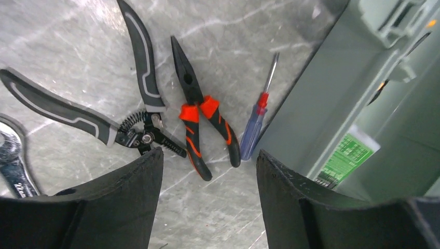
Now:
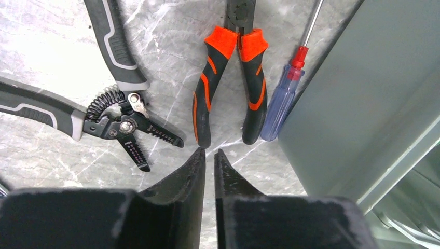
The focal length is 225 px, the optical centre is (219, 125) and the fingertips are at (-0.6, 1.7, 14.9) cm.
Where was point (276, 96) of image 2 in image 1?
[249, 126]
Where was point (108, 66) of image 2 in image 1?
[141, 94]
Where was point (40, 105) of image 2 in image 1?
[90, 119]
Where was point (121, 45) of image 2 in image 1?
[152, 82]
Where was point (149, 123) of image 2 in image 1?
[163, 136]
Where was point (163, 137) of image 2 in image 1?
[172, 148]
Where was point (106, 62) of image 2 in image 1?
[140, 91]
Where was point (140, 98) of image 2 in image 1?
[159, 118]
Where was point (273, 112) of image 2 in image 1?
[246, 139]
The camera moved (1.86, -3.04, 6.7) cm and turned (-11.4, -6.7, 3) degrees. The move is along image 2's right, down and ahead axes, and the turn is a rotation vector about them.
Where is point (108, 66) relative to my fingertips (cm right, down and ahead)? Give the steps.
Match in image 1: (141, 94)
Lens distortion: small
Corrected for the turn = (141, 94) rotated by (11.4, 6.7, -3) degrees = (164, 52)
Parallax in x = 164 - 108 = 56 px
Pixels from centre = 164 - 219 = -55 px
Depth = (focal length * move right - pixels from centre * move ahead) / parallax = (225 * 1.86 - (-55) * 6.7) / 56 = (418.5 - (-368.5)) / 56 = 787 / 56 = 14.1 cm
Right of the camera ~ -7.0 cm
Down from the camera ~ -3.8 cm
Offset = (right, down, depth) - fingertips = (-7.0, -3.8, 14.1) - (-0.6, 1.7, 14.9) = (-6.4, -5.5, -0.8) cm
Between the fingers? no
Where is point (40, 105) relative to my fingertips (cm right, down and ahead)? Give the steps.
Match in image 1: (90, 119)
Lens distortion: small
Corrected for the turn = (90, 119) rotated by (11.4, 6.7, -3) degrees = (119, 81)
Parallax in x = 119 - 40 = 79 px
Pixels from centre = 119 - 219 = -100 px
Depth = (focal length * move right - pixels from centre * move ahead) / parallax = (225 * 1.86 - (-100) * 6.7) / 79 = (418.5 - (-670)) / 79 = 1088.5 / 79 = 13.8 cm
Right of the camera ~ -11.2 cm
Down from the camera ~ -1.3 cm
Offset = (right, down, depth) - fingertips = (-11.2, -1.3, 13.8) - (-0.6, 1.7, 14.9) = (-10.6, -3.0, -1.1) cm
Between the fingers? no
